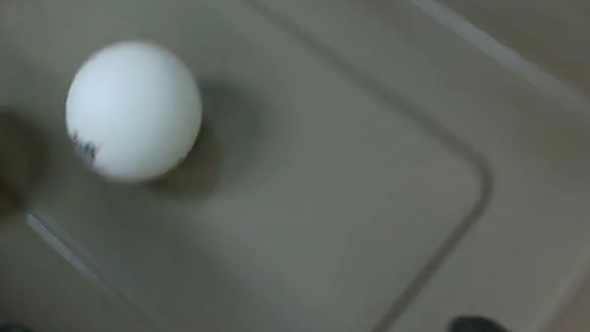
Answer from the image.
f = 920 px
Tell me how far into the scene the spot at pixel <260, 8> sits, measured from the camera. Give it in m.
0.301
Estimate how far the spot at pixel <406, 101> lies from the spot at pixel <105, 237> in the physical scene. Give it in m.
0.102
Depth reading at the spot at pixel <178, 247> (m)?
0.276
